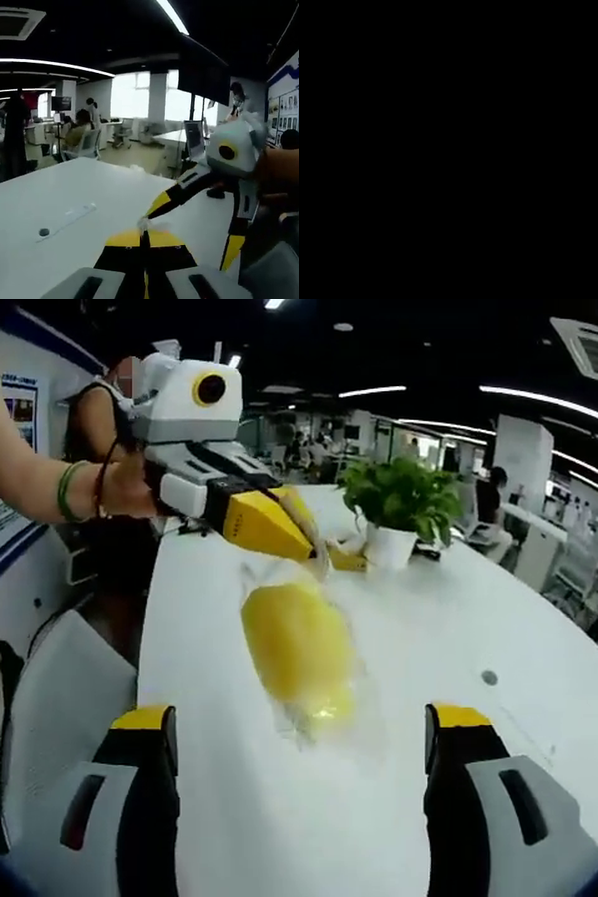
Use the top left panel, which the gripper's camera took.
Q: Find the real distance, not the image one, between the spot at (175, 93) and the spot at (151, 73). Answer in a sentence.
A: The spot at (151, 73) lies at a distance from the spot at (175, 93) of about 1.1 m.
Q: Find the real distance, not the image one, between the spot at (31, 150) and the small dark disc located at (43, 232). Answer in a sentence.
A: The small dark disc located at (43, 232) lies at a distance from the spot at (31, 150) of about 4.9 m.
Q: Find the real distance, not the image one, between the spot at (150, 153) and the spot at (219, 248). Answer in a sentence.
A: The spot at (219, 248) lies at a distance from the spot at (150, 153) of about 3.9 m.
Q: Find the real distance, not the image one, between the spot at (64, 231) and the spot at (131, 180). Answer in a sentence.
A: The spot at (131, 180) lies at a distance from the spot at (64, 231) of about 0.5 m.
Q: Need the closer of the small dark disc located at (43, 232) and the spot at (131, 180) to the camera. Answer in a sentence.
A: Between the small dark disc located at (43, 232) and the spot at (131, 180), the one closer to the camera is the small dark disc located at (43, 232).
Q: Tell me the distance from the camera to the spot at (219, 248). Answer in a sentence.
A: The spot at (219, 248) has a depth from the camera of 0.4 m.
